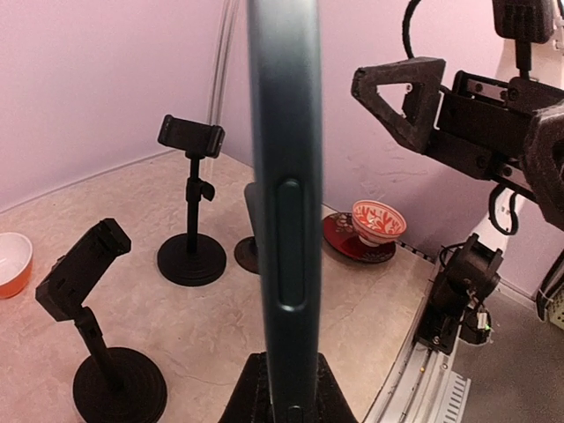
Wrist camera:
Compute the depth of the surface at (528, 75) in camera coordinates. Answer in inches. The surface at (528, 75) sits 5.1 in from the camera.
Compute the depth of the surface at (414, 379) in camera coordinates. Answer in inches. The surface at (414, 379) sits 14.3 in from the camera.
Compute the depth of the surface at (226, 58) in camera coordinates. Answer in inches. The surface at (226, 58) sits 32.1 in from the camera.
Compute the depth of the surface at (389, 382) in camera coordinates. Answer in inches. The surface at (389, 382) sits 14.1 in from the camera.
